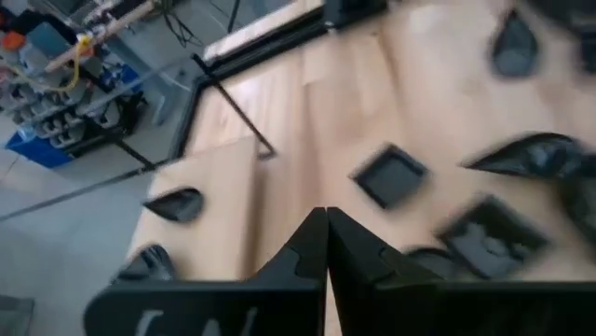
Q1. Hey, how wide's the small square plate @ column 389, row 177? In centimeters, please. Round it.
A1. 6 centimetres

Q2. How far from the camera would you say the small square plate @ column 389, row 177 is? In centimeters, please. Round it.
A2. 33 centimetres

